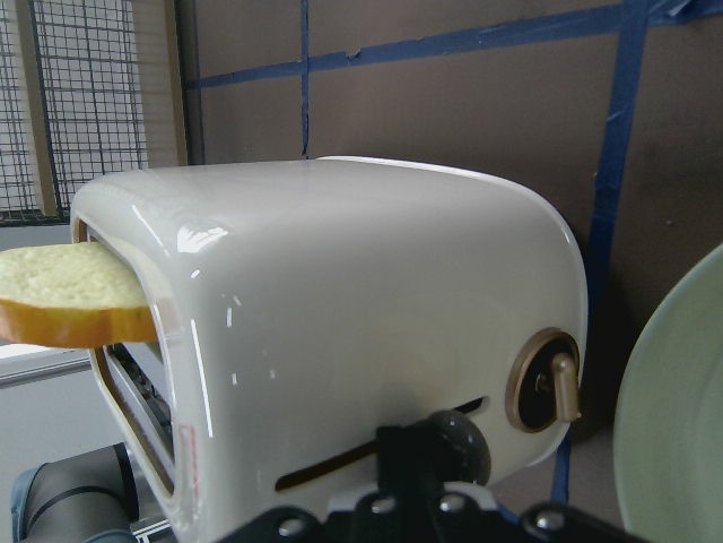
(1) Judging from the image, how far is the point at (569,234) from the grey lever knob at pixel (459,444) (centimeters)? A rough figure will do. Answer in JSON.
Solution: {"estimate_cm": 10}
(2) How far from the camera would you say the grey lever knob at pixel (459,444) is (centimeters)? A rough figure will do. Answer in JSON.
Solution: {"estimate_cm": 15}
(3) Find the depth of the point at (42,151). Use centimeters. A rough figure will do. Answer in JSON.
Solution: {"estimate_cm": 54}
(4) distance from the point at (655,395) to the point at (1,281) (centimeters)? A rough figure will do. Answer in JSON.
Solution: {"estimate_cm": 23}
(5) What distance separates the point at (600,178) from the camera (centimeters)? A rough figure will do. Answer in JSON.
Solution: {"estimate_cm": 21}
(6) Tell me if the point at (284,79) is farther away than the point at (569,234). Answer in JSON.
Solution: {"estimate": true}
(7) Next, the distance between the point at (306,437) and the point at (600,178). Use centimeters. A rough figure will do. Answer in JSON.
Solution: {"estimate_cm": 15}
